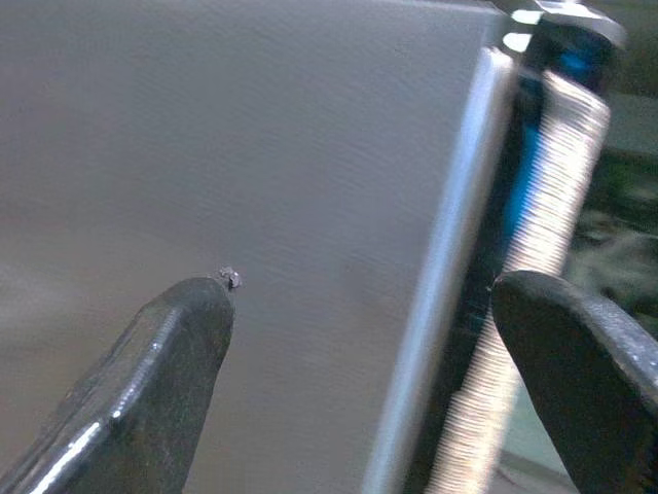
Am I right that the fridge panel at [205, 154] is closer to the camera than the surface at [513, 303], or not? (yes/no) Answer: No
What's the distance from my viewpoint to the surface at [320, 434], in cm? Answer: 18.2 centimetres
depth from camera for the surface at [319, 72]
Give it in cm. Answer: 16.1 centimetres
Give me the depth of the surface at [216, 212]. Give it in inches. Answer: 7.1 inches
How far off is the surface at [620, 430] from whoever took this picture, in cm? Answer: 6.3 centimetres
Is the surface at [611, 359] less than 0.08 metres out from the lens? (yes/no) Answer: Yes
